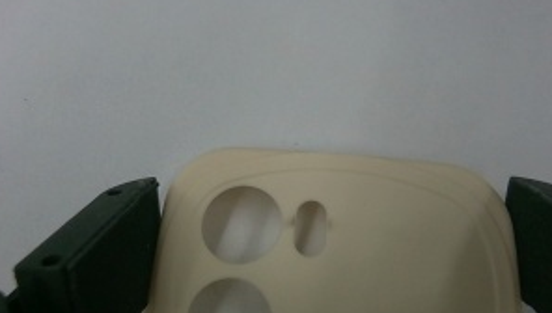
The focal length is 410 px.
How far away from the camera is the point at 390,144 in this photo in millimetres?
104

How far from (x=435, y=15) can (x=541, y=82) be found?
0.035m

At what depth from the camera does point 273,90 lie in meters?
0.112

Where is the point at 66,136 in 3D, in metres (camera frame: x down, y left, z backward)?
(-0.005, 0.056, -0.111)

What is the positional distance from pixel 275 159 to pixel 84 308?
0.044m

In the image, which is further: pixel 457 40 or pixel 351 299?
pixel 457 40

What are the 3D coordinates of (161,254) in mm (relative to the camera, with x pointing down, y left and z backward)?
(20, 23, -84)

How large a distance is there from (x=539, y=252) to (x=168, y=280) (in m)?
0.072

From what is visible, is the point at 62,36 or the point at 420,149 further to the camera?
the point at 62,36

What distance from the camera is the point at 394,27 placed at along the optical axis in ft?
0.388

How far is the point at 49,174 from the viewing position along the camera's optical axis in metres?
0.107

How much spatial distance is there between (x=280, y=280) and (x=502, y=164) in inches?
2.56

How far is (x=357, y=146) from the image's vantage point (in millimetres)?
105

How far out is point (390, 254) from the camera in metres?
0.078

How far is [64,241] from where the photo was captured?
64 millimetres

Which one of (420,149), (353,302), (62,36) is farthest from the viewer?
(62,36)

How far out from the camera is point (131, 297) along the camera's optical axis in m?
0.075

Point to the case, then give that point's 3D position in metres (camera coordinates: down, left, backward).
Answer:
(349, 289), at (0.026, -0.014, -0.077)
